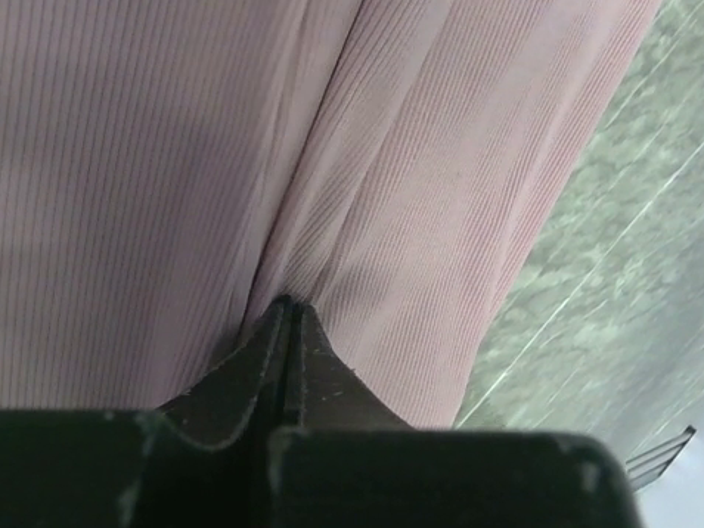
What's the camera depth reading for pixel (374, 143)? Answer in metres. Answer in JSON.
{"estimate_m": 0.133}
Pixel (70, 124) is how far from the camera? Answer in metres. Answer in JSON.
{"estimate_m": 0.095}
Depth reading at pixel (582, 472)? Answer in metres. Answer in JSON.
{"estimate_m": 0.033}
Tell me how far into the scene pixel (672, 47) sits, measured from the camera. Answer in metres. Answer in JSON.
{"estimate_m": 0.195}
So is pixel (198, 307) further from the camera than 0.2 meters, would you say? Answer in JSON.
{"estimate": false}
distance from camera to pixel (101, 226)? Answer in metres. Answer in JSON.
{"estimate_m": 0.109}
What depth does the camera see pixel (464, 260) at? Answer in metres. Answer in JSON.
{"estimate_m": 0.178}
